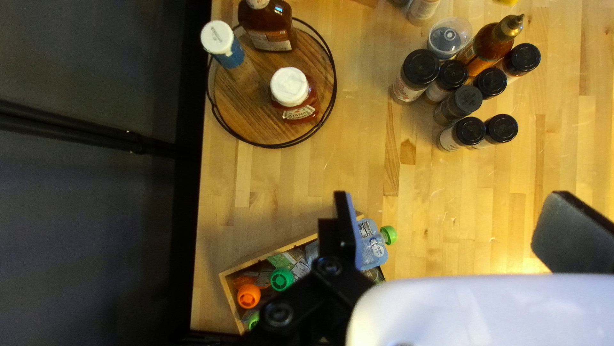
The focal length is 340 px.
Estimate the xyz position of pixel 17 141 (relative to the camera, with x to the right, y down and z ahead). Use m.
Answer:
(-0.396, -0.052, 0.460)

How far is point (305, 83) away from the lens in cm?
47.5

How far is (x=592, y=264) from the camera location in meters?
0.119

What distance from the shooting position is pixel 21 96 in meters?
0.472

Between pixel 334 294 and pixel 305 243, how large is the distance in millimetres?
508

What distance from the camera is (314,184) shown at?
643mm

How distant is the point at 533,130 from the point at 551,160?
0.201ft

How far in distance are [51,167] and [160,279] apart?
0.401m

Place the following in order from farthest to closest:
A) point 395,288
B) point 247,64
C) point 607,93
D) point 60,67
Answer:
point 607,93
point 60,67
point 247,64
point 395,288

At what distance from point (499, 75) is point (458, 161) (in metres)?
0.166

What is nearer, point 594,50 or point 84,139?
point 84,139

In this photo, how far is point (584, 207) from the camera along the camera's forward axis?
12.8 centimetres

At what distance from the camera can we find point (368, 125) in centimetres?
63.7

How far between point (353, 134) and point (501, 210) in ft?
0.992

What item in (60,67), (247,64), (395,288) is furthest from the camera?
(60,67)

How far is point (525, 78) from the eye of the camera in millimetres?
613

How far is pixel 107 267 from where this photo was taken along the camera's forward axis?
63.8 centimetres

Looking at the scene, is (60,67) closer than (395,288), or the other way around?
(395,288)

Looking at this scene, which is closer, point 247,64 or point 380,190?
point 247,64

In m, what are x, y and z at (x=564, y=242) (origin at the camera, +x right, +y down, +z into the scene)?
(0.103, 0.025, 0.132)

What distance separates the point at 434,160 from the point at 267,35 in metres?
0.369

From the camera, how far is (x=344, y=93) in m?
0.642

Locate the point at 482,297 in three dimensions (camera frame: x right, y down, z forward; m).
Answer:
(0.040, 0.026, 0.075)
